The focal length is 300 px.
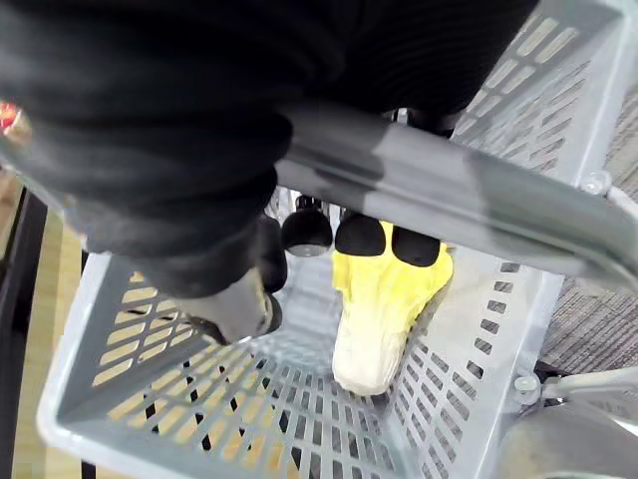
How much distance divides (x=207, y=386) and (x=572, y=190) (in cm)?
27.5

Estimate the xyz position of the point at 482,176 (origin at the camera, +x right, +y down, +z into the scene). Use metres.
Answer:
(0.043, -0.018, 0.075)

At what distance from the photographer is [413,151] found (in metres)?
0.07

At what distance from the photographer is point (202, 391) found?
0.25 meters

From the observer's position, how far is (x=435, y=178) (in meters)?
0.07

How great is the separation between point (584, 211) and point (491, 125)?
228mm

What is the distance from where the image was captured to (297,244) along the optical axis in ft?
0.39

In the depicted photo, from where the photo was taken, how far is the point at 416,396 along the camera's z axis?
0.852 feet

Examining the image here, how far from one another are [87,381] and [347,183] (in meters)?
0.22

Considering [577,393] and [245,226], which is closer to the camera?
[245,226]

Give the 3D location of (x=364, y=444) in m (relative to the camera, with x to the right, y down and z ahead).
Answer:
(0.046, 0.168, 0.260)

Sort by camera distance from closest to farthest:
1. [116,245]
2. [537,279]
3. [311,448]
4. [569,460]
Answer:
[116,245], [569,460], [537,279], [311,448]

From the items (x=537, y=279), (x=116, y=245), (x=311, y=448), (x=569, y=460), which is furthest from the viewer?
(x=311, y=448)

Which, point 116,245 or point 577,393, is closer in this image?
point 116,245

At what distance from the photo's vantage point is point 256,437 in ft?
0.75

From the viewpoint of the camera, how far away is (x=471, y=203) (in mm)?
77

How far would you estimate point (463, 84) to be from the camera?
0.249ft

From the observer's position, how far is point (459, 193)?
0.08 metres

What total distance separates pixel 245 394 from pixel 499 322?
21.0 cm

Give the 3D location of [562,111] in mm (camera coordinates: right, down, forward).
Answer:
(155, -86, 183)

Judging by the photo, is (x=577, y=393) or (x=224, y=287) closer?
(x=224, y=287)

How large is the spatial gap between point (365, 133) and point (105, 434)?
22.9cm

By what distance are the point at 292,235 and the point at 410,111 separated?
60mm
